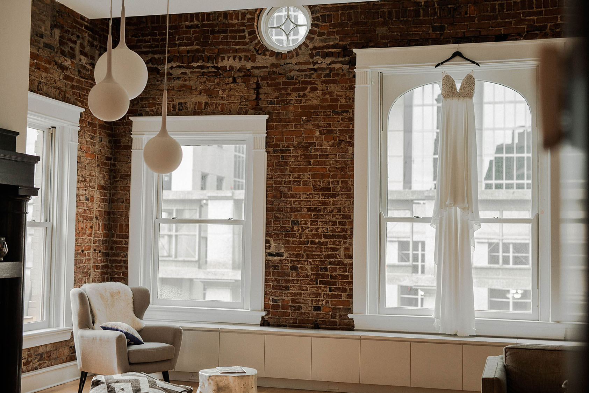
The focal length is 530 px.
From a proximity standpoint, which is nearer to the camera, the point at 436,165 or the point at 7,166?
the point at 7,166

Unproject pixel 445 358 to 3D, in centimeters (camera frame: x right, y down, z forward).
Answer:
(142, 153, 502)

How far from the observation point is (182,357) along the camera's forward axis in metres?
5.55

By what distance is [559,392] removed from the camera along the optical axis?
140 inches

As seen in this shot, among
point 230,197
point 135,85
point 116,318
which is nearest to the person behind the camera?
point 135,85

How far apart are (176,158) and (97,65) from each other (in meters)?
0.64

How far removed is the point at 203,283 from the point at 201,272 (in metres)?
0.13

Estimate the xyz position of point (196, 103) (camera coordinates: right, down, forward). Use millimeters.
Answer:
(-1117, -1062, 6055)

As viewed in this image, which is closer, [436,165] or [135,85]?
[135,85]

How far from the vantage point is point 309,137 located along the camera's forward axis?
18.9 ft

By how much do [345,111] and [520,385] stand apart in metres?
3.18

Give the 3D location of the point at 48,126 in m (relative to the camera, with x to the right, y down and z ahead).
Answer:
(-2.47, -0.71, 5.35)

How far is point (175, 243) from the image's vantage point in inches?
242

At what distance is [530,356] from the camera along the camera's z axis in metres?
3.56

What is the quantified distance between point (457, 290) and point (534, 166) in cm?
150

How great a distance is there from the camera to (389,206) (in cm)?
568

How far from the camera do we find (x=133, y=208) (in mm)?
6113

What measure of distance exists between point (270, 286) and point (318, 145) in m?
1.61

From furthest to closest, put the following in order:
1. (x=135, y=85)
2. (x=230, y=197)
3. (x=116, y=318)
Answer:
(x=230, y=197)
(x=116, y=318)
(x=135, y=85)

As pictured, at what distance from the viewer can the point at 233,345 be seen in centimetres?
546

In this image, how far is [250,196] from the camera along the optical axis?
5.95 meters

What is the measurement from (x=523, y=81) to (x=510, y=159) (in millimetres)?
807

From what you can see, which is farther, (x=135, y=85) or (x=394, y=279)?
(x=394, y=279)
